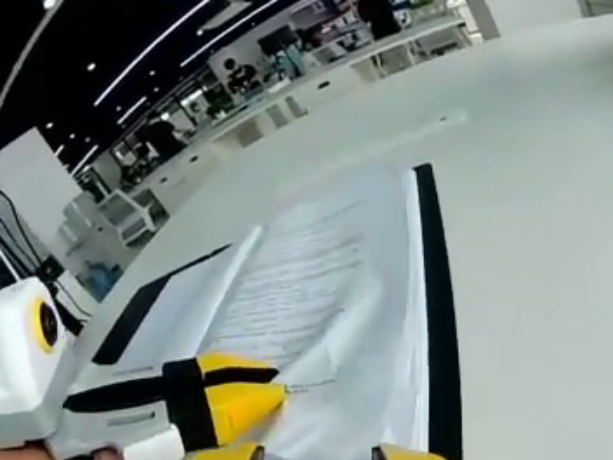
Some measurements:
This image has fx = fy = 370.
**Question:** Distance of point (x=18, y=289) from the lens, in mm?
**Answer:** It's roughly 137 millimeters from the lens.

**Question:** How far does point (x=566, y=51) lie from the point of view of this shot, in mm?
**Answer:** I'd say 483 millimeters.

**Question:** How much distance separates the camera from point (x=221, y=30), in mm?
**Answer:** 5529 millimeters from the camera.

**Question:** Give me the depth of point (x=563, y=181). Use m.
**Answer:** 0.223 meters.

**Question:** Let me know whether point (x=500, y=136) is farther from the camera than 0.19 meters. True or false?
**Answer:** True

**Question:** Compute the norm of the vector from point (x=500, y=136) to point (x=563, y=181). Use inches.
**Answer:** It's about 4.8 inches.

